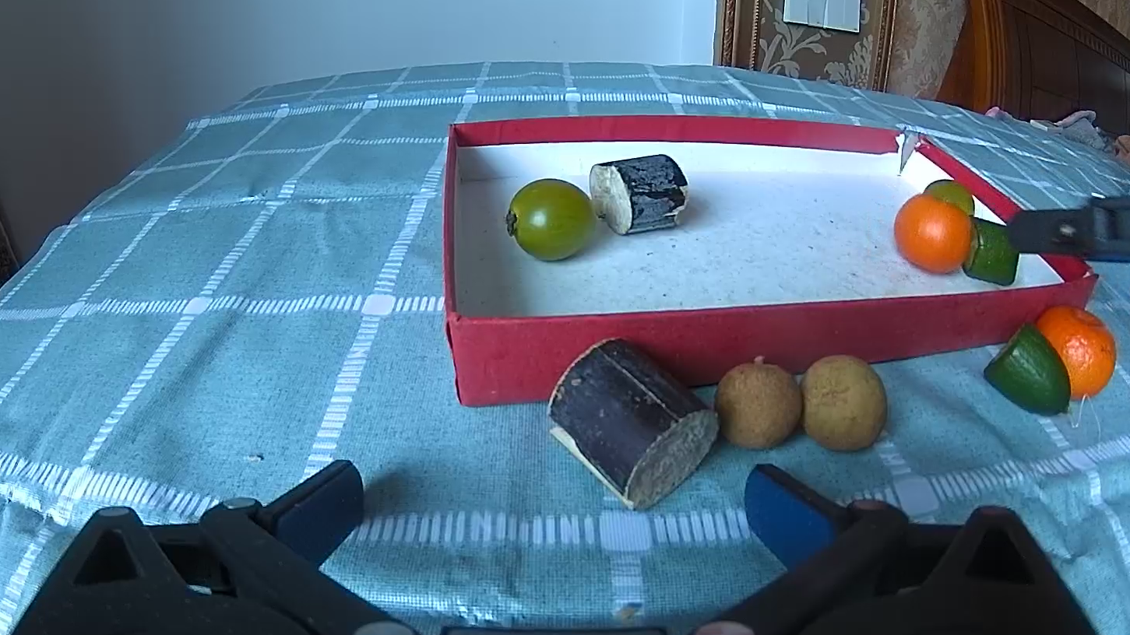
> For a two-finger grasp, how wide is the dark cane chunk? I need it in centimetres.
My estimate is 3.1cm.
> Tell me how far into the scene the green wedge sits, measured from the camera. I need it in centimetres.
The depth is 16.3cm.
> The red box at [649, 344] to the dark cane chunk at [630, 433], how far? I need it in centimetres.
roughly 3.7cm
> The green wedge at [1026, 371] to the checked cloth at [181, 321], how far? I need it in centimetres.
34.1cm or so.
